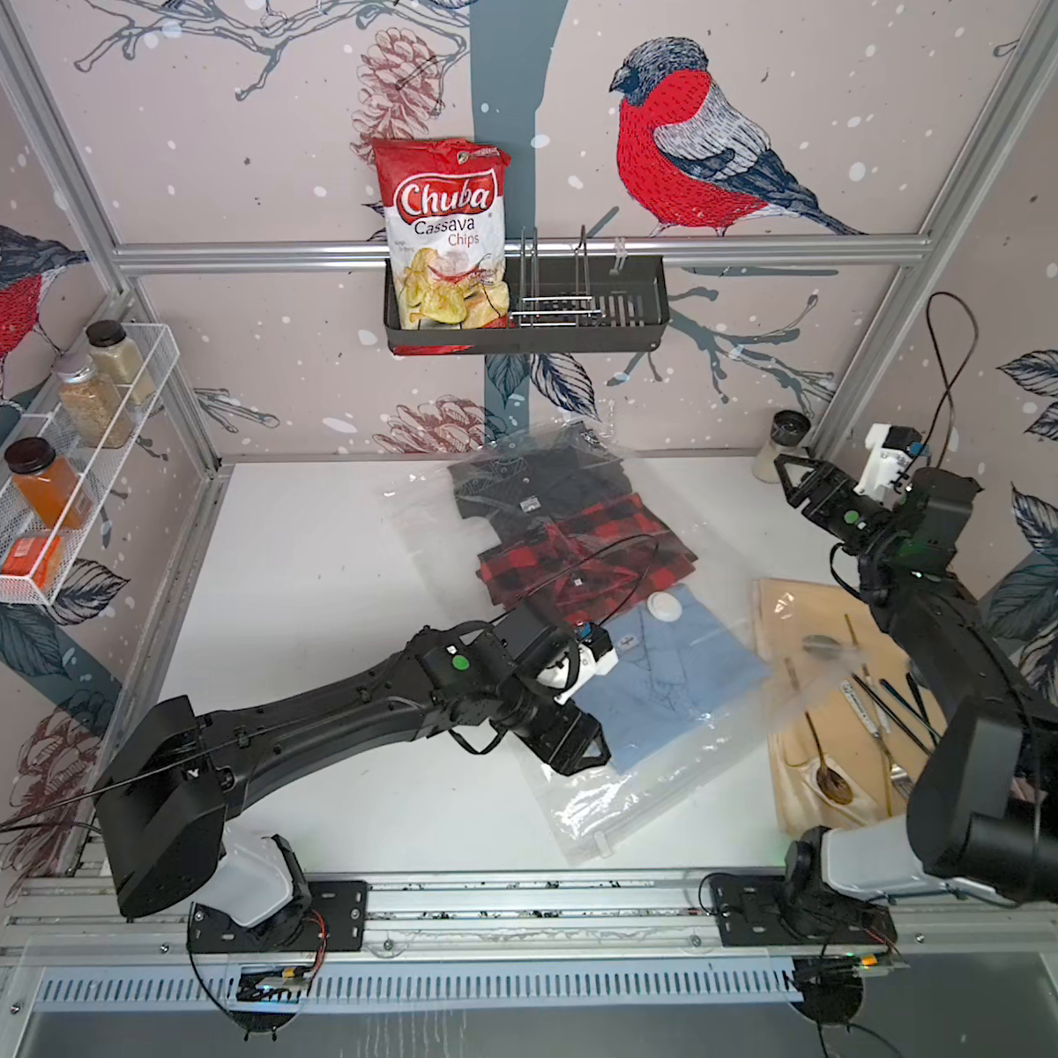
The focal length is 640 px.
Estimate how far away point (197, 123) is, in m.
0.850
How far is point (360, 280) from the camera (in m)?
1.028
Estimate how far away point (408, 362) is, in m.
1.140
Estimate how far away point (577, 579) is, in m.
1.026
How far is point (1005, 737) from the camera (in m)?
0.439
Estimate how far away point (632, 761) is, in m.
0.845
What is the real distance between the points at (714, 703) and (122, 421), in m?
0.875
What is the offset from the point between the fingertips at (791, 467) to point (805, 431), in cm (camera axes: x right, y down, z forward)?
15.4, -8.0, 26.9
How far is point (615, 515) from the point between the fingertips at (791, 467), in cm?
32.1
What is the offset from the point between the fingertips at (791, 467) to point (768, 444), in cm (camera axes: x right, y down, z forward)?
10.6, -6.1, 30.5
